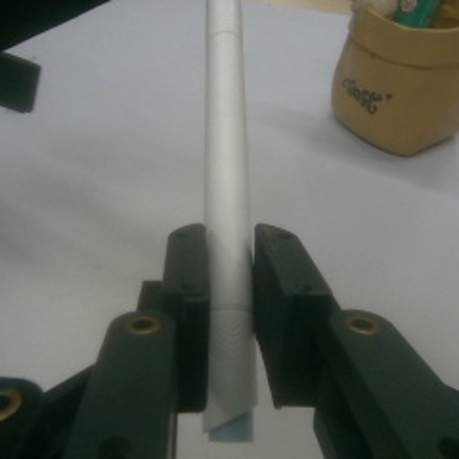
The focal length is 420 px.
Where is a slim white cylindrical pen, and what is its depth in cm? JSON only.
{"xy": [226, 144], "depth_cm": 10.4}
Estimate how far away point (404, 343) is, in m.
0.064
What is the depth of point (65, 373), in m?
0.183
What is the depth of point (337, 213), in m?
0.231
